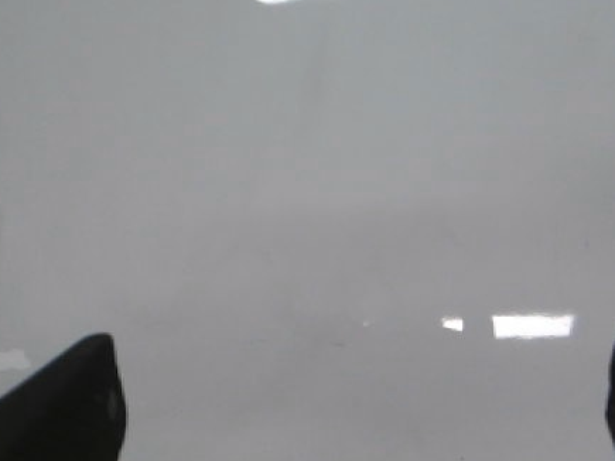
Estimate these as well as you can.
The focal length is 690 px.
Camera distance of the point at (x=373, y=253), in centimeters? Format: JSON
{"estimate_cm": 32.7}

Give me the range from the camera to the point at (x=13, y=219). (Unit: centimeters) Format: JSON
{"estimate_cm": 35.6}

Less than 51 cm from the camera: is that where the point at (x=86, y=184) is? Format: JSON
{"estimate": true}

Checking: how far is the point at (x=156, y=379) from my camera right now, in centimeters? Format: JSON
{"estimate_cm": 34.1}

